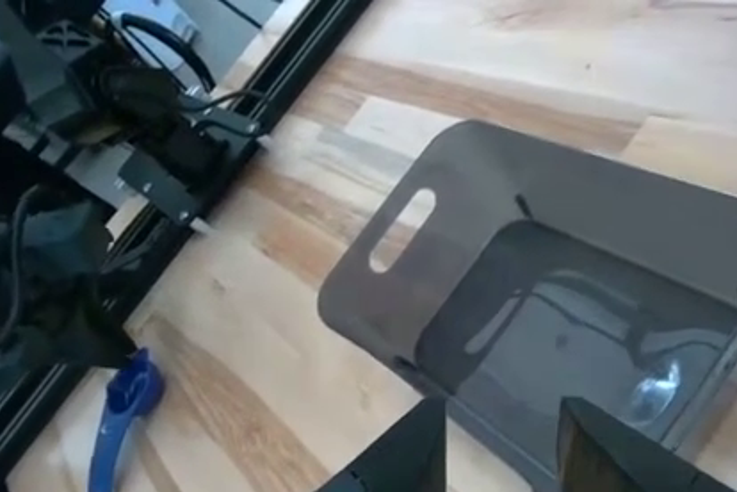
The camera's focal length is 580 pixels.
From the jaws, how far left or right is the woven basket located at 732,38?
I can't see the woven basket here.
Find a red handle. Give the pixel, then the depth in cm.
I don't see a red handle.
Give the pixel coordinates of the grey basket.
558,321
